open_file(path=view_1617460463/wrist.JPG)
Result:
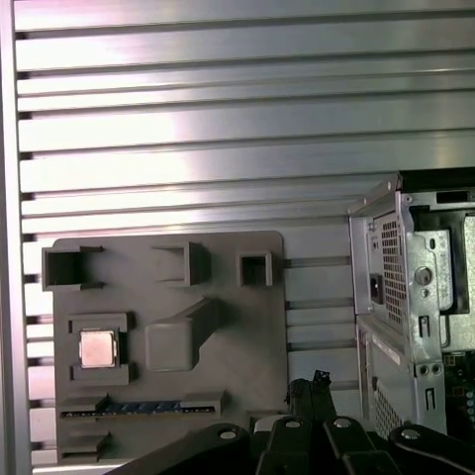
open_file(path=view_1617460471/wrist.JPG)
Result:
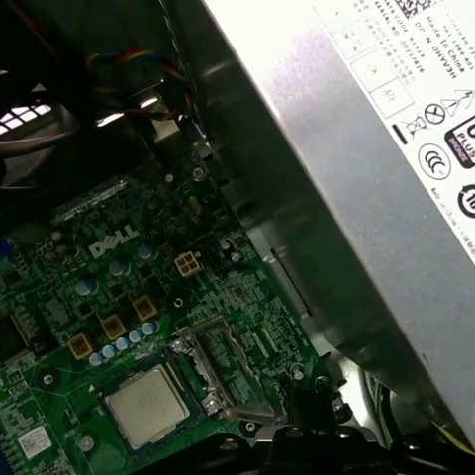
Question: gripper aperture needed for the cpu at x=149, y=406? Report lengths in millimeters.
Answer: 34

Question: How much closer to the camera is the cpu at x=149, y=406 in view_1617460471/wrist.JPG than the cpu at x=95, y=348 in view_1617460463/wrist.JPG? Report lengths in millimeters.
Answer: 159

